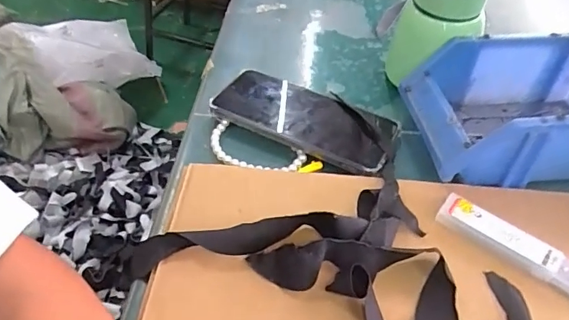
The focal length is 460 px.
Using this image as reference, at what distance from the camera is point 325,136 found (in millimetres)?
399

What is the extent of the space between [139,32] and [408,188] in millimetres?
1992

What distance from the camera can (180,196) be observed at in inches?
15.53

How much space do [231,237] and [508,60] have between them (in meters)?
0.30

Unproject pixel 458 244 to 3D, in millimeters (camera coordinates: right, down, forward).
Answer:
(120, 58, 333)

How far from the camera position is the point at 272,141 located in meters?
0.41

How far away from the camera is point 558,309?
12.15 inches

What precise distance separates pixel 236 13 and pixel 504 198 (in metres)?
0.38

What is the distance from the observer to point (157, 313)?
1.005 feet

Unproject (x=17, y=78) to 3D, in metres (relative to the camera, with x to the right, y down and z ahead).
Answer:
(-0.695, -0.212, 1.152)

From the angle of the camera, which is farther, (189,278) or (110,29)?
(110,29)

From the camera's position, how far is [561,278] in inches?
12.39

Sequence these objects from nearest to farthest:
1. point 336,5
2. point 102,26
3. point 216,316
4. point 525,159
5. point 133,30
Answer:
1. point 216,316
2. point 525,159
3. point 336,5
4. point 102,26
5. point 133,30

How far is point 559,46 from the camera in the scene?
425mm

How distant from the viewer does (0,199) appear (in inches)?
10.20

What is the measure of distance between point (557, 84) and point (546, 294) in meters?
0.23

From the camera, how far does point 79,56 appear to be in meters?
1.39

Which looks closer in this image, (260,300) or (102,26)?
(260,300)

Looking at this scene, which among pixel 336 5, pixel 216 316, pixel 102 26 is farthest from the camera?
pixel 102 26

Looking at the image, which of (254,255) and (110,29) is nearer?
(254,255)

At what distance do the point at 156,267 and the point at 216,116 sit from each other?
0.15 m

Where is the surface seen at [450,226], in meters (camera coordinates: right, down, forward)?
(0.118, 0.047, 0.342)

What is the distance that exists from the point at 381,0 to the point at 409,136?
27.4cm
